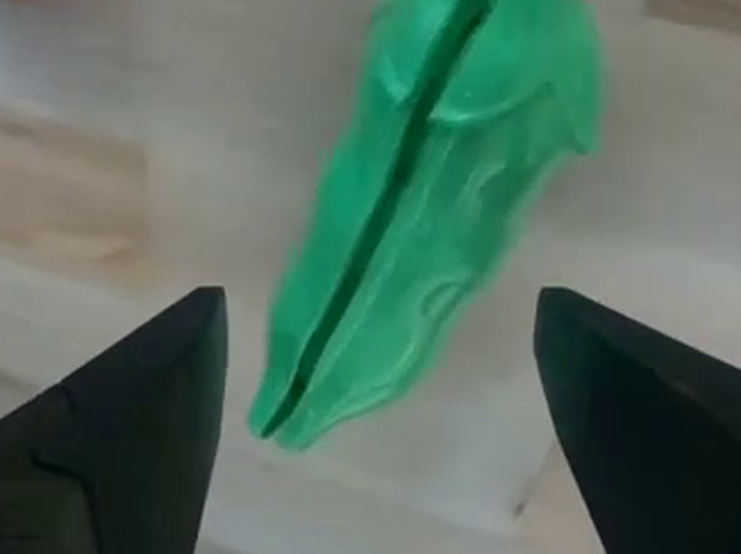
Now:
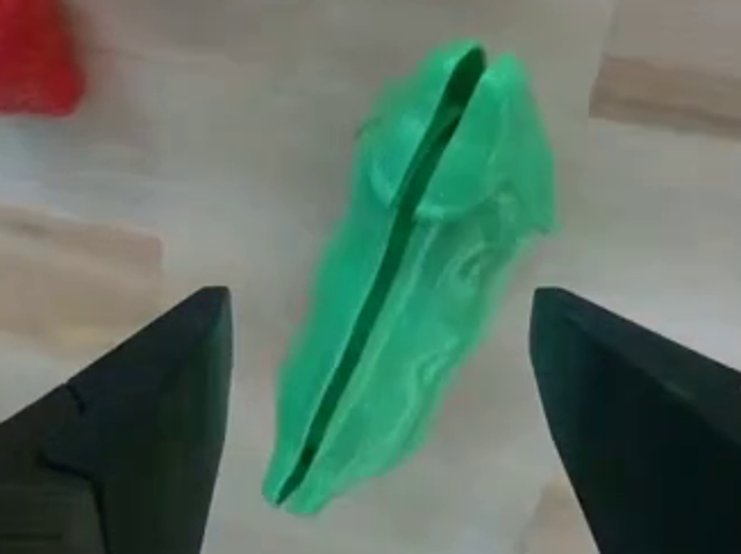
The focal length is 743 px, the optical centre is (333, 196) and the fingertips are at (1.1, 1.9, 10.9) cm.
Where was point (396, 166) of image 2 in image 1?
[410, 61]
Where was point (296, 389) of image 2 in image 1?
[290, 314]
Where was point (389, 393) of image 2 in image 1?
[392, 324]
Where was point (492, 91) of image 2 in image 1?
out of view
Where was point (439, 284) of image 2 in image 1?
[455, 203]
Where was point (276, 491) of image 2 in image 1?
[263, 423]
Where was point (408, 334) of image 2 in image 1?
[416, 259]
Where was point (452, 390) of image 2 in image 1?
[462, 322]
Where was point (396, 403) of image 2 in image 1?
[399, 334]
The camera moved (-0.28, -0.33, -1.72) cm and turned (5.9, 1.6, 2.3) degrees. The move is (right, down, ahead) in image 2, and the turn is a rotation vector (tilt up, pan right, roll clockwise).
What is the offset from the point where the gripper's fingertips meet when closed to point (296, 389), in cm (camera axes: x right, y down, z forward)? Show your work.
In image 1: (290, 314)
Lens distortion: small
With the camera's turn undone = (290, 314) rotated by (-5.9, -1.6, -2.3) degrees = (274, 396)
Parallax in x = 274 - 296 = -22 px
Pixels from centre = 274 - 333 = -59 px
Depth = (focal length × move right - pixels from centre × move ahead) / parallax = (743 × (-0.28) - (-59) × (-1.72)) / (-22) = (-208.04 - 101.48) / (-22) = -309.52 / (-22) = 14.1 cm
Right of the camera = (x - centre x) × depth / focal length = (296 - 333) × 14.1 / 743 = -0.7 cm
Down from the camera = (y - centre y) × depth / focal length = (389 - 196) × 14.1 / 743 = 3.7 cm
From the fingertips = (right, down, depth) - fingertips = (-0.7, 3.7, 14.1) - (1.1, 1.9, 10.9) = (-1.8, 1.8, 3.2) cm
Is that point where the fingertips would close? no
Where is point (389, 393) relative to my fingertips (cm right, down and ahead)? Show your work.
In image 1: (392, 324)
Lens distortion: small
With the camera's turn undone = (392, 324) rotated by (-5.9, -1.6, -2.3) degrees = (379, 402)
Parallax in x = 379 - 389 = -10 px
Pixels from centre = 379 - 333 = 46 px
Depth = (focal length × move right - pixels from centre × move ahead) / parallax = (743 × (-0.28) - 46 × (-1.72)) / (-10) = (-208.04 - (-79.12)) / (-10) = -128.92 / (-10) = 12.9 cm
Right of the camera = (x - centre x) × depth / focal length = (389 - 333) × 12.9 / 743 = 1.0 cm
Down from the camera = (y - centre y) × depth / focal length = (393 - 196) × 12.9 / 743 = 3.4 cm
From the fingertips = (right, down, depth) - fingertips = (1.0, 3.4, 12.9) - (1.1, 1.9, 10.9) = (-0.1, 1.5, 2.0) cm
Is that point where the fingertips would close? no
